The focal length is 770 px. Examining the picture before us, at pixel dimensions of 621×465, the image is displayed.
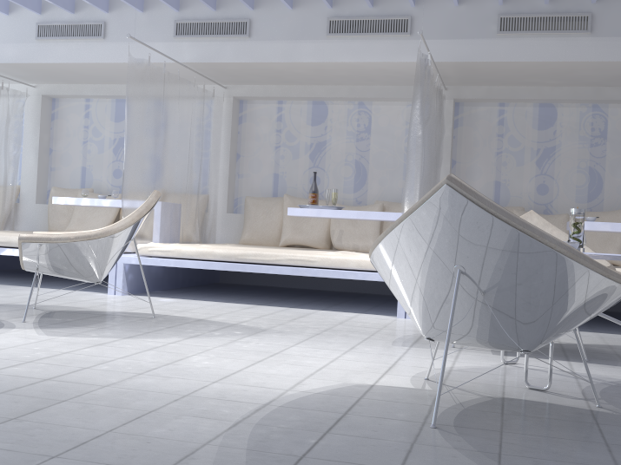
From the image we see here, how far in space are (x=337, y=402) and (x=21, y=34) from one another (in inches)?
236

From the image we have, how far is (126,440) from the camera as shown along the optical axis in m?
1.98

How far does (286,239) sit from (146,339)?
3.69m

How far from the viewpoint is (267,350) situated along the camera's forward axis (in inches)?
140

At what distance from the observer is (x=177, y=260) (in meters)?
5.71

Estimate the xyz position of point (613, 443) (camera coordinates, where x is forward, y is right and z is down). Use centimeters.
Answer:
(221, 87, 61)

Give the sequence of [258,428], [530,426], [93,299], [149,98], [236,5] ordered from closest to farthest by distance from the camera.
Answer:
[258,428] → [530,426] → [93,299] → [149,98] → [236,5]

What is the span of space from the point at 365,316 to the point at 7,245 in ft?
9.58

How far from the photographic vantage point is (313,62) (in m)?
6.52

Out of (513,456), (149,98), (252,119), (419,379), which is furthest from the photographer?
(252,119)

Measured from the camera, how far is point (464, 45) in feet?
20.4

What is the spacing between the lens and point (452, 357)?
365cm

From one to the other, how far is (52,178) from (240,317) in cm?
452

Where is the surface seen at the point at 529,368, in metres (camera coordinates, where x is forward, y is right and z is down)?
(3.46, 0.98, 0.61)

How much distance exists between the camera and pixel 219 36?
6.72m

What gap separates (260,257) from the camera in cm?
557

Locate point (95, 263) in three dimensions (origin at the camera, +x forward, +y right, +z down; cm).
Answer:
(419, -117, 17)

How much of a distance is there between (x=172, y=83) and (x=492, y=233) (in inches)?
189

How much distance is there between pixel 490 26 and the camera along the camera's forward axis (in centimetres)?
615

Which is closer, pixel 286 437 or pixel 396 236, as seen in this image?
pixel 286 437

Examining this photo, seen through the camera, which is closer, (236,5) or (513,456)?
(513,456)

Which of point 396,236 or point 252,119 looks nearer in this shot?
point 396,236

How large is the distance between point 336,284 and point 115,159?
9.24ft
